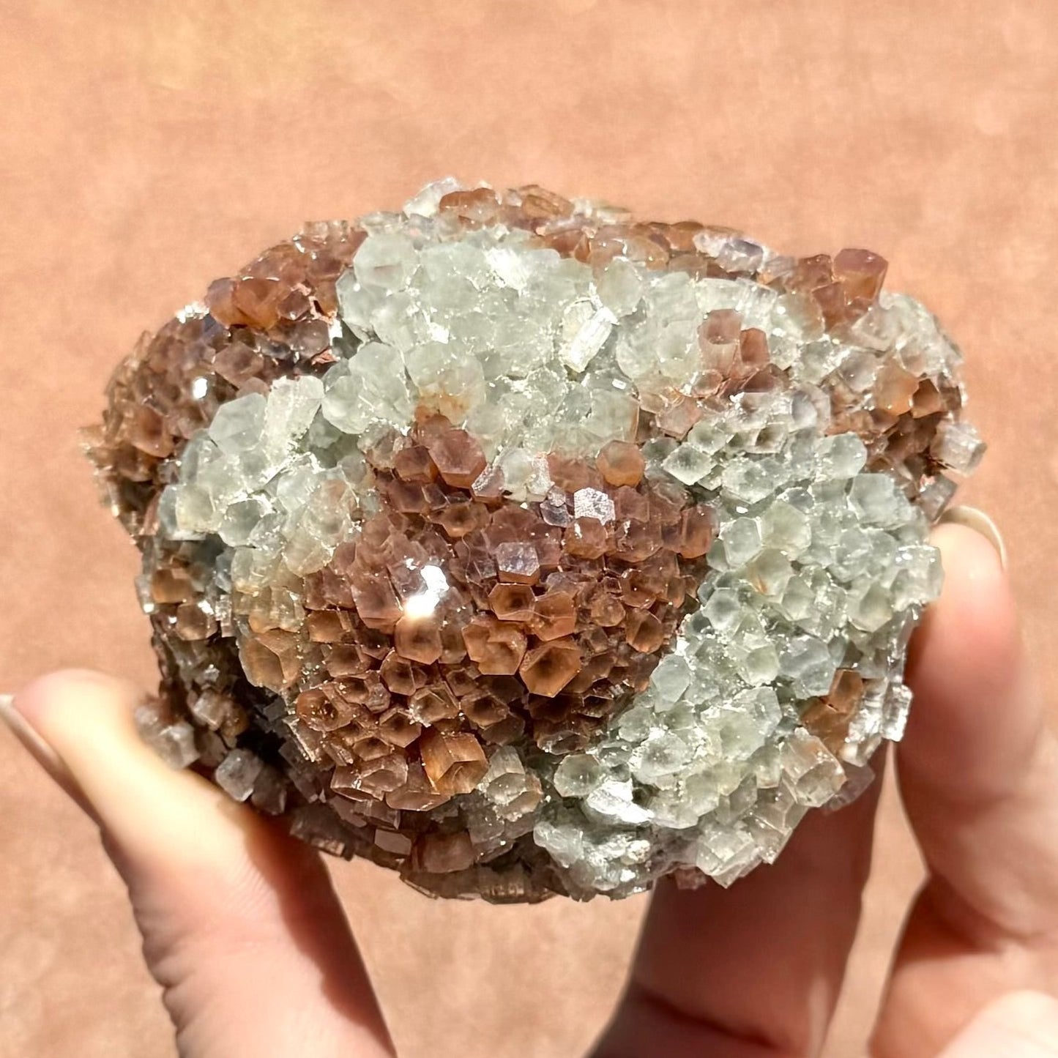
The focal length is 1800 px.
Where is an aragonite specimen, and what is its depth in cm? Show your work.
Location: (534, 535)
Endpoints: (140, 542), (928, 529)
Apparent span = √((928 − 140)² + (542 − 529)²) = 788 px
Physical span ≈ 6.8 cm
Depth = focal length × physical span / apparent span = 1800 × 6.8 / 788 = 15.5 cm
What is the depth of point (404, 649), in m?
0.147
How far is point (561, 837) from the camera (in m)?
0.157
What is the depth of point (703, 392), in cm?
15.4
